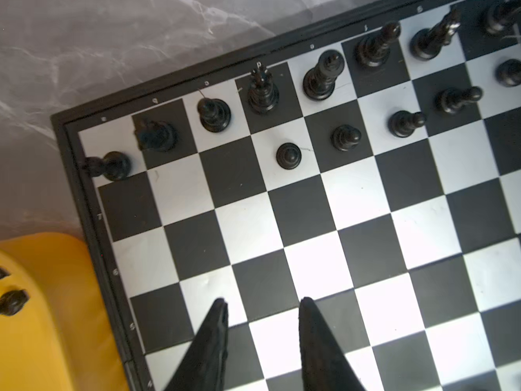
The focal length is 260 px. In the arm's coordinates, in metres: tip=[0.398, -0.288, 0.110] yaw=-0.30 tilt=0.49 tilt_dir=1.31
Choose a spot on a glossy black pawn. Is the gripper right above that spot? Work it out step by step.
Glossy black pawn: at (3, 305)
Where the gripper would land: (264, 250)
Offset right in the image ≈ -0.181 m
Offset up in the image ≈ -0.039 m
Image right, in the arm's axes = (cos(yaw), sin(yaw)) = (cos(-0.30), sin(-0.30)) = (0.955, -0.296)
Image up, in the arm's axes = (-sin(yaw), cos(yaw)) = (0.296, 0.955)
Move = offset right × image right + offset up × image up = -0.181 × (0.955, -0.296) + (-0.039) × (0.296, 0.955) = (-0.184, 0.016) m
New position = tip + move = (0.398, -0.288) + (-0.184, 0.016) = (0.214, -0.272) m
Length of the move = √((-0.184)² + 0.016²) = 0.185 m
Lined up (within 0.02 m)? 0.185 ≥ 0.02, so no
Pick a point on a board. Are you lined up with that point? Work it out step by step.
Board: at (356, 193)
Where the gripper would land: (264, 250)
Offset right in the image ≈ 0.059 m
Offset up in the image ≈ 0.034 m
Image right, in the arm's axes = (cos(yaw), sin(yaw)) = (cos(-0.30), sin(-0.30)) = (0.955, -0.296)
Image up, in the arm's axes = (-sin(yaw), cos(yaw)) = (0.296, 0.955)
Move = offset right × image right + offset up × image up = 0.059 × (0.955, -0.296) + 0.034 × (0.296, 0.955) = (0.066, 0.015) m
New position = tip + move = (0.398, -0.288) + (0.066, 0.015) = (0.464, -0.273) m
Length of the move = √(0.066² + 0.015²) = 0.068 m
Lined up (within 0.02 m)? 0.068 ≥ 0.02, so no
